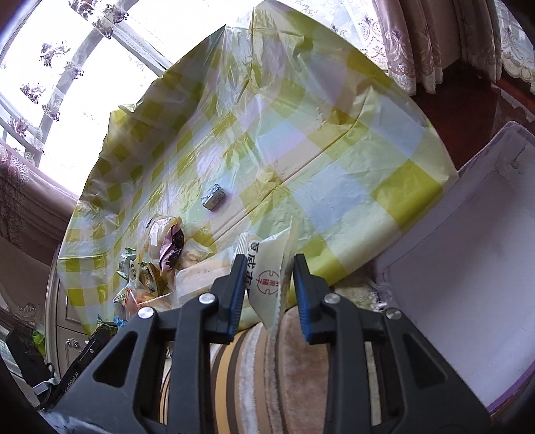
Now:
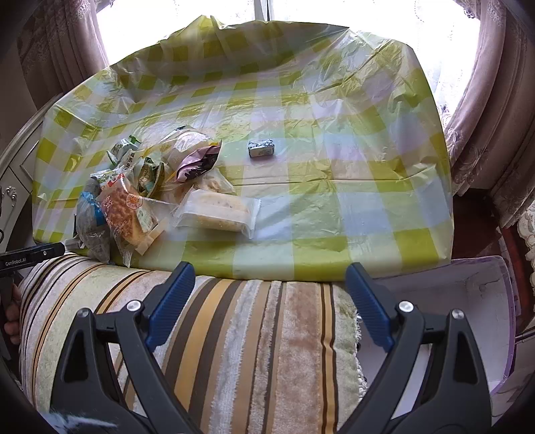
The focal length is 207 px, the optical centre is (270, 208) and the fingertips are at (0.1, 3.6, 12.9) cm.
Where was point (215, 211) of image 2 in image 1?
[199, 282]
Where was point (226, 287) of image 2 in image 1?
[233, 346]
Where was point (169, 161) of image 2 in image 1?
[154, 257]
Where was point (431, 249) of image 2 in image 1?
[425, 180]
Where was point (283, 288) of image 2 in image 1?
[281, 322]
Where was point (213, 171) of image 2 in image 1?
[186, 244]
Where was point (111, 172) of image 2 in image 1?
[124, 290]
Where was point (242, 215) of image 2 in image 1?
[221, 272]
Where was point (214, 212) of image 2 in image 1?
[198, 284]
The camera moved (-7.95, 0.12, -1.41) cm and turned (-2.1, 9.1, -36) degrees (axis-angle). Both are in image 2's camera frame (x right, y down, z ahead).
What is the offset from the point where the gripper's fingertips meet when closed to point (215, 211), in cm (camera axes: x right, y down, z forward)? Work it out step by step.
In image 1: (199, 282)
Lens distortion: too large to triangulate
Depth by eye ≈ 19.8 cm
Right of the camera = (x − centre x) × depth ÷ focal length = (215 − 270) × 19.8 ÷ 207 = -5.3 cm
Down from the camera = (y − centre y) × depth ÷ focal length = (211 − 208) × 19.8 ÷ 207 = 0.3 cm
From the fingertips = (right, down, depth) − fingertips = (-5.3, 0.3, 19.8) − (0.1, 3.6, 12.9) = (-5.4, -3.3, 6.9) cm
Would closing now pinch that exact spot? no
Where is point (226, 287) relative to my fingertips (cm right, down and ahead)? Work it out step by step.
In image 1: (233, 346)
Lens distortion: too large to triangulate
Depth by eye ≈ 15.4 cm
Right of the camera ≈ -3.5 cm
Down from the camera ≈ 6.4 cm
From the fingertips = (right, down, depth) − fingertips = (-3.5, 6.4, 15.4) − (0.1, 3.6, 12.9) = (-3.6, 2.8, 2.5) cm
Would closing now pinch that exact spot? no
